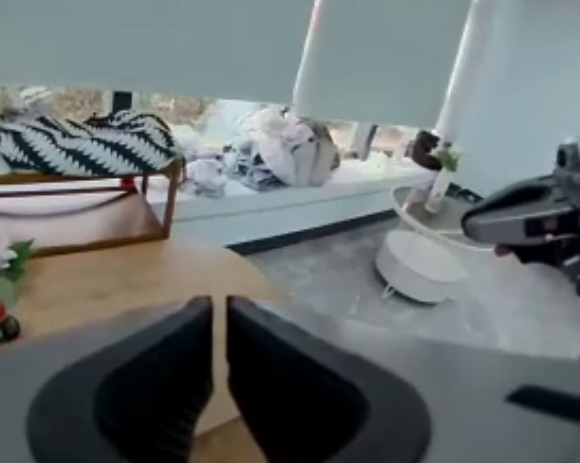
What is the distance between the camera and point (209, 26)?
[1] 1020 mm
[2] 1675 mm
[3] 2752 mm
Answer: 1
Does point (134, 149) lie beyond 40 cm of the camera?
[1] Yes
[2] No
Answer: 1
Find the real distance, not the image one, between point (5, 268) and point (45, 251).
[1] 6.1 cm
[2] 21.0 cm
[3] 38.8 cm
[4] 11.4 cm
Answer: 2
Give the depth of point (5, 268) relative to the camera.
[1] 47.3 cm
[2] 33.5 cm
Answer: 1
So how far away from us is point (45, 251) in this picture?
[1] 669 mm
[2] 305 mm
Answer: 1
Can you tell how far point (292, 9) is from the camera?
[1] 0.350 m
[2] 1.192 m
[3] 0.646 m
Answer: 2
